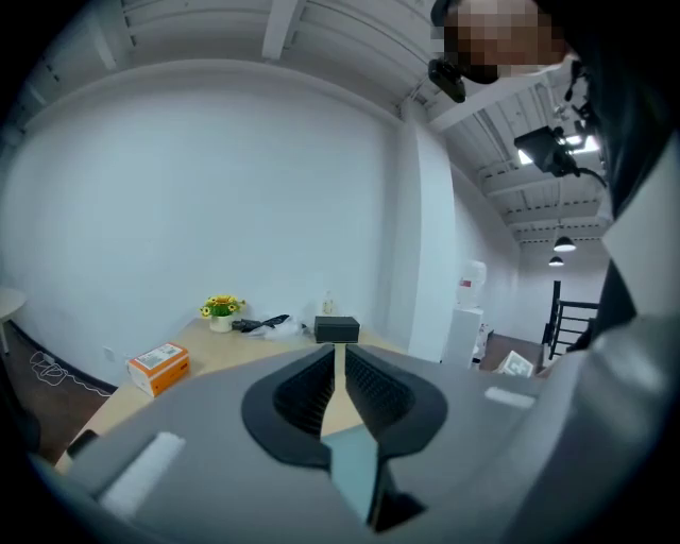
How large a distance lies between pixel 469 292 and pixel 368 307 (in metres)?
1.190

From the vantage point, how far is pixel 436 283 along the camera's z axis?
1163 millimetres

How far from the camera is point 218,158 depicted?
2.365 ft

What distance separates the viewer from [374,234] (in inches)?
48.18

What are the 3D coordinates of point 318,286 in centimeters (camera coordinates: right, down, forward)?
(-13.9, 10.9, 102.8)

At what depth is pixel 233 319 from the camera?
700 mm

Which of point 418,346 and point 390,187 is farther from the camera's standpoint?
point 390,187

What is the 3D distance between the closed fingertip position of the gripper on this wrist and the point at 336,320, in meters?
0.730

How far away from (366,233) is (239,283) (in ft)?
3.018

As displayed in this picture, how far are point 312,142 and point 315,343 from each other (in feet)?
4.295

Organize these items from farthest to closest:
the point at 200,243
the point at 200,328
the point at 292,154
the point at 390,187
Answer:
the point at 390,187, the point at 292,154, the point at 200,243, the point at 200,328

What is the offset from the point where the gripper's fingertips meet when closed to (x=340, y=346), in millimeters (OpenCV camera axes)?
(-4, 310, 597)

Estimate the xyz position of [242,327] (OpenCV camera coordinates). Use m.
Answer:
(-0.465, 0.281, 0.678)

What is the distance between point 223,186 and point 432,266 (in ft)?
5.032

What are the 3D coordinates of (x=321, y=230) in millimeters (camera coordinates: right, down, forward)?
(-120, -261, 1034)

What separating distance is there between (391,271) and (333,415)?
1144mm

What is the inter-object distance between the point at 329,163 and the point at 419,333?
143.2 centimetres

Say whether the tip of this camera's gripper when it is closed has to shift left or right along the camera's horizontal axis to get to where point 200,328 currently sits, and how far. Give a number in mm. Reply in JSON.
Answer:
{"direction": "left", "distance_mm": 680}

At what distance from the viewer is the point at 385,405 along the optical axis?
0.064 metres

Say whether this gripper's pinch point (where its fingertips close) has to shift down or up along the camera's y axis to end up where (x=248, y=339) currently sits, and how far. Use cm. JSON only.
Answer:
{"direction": "down", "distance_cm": 26.1}

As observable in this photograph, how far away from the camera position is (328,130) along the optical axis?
1035 millimetres

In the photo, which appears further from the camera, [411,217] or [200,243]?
[411,217]

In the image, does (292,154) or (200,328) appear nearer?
(200,328)

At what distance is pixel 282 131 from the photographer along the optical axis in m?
0.881

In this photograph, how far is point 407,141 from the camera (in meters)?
1.259

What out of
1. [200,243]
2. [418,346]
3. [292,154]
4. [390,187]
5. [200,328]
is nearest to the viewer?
[200,328]

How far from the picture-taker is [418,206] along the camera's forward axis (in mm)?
1145
